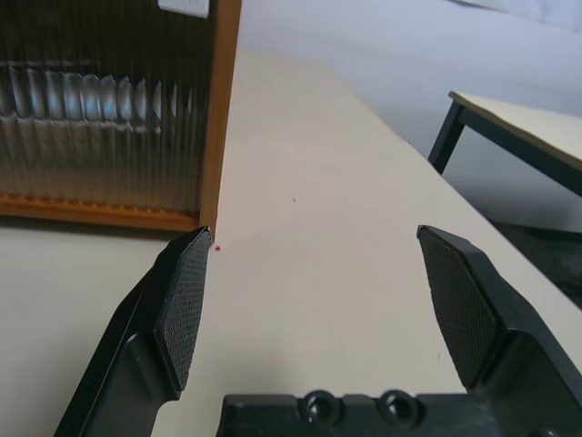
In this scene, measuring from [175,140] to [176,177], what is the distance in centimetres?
2.5

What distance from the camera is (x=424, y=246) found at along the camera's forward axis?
0.357 ft

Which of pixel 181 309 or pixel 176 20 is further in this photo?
pixel 176 20

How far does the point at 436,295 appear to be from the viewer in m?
0.100

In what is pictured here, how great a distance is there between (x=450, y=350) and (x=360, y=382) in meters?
0.109

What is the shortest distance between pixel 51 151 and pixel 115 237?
0.218 ft

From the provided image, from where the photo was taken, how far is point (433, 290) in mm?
102

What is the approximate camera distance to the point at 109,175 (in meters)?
0.218

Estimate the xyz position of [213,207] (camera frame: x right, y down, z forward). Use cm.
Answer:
(-4.7, -0.7, 23.2)

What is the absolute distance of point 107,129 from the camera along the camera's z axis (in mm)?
202

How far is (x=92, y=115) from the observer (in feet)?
0.642

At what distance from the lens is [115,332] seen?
0.066 metres

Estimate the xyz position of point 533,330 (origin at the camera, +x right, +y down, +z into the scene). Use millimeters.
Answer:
(46, 21, 66)

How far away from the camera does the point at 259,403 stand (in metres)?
0.061

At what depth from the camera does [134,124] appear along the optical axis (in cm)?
20.1

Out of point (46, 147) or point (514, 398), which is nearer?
point (514, 398)

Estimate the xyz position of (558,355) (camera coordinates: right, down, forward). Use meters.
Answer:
(0.048, 0.024, 0.063)

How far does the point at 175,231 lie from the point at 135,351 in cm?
19.7

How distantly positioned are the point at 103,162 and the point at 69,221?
0.062m

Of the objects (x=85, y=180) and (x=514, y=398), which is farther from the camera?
(x=85, y=180)

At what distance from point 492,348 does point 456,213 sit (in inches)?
12.93
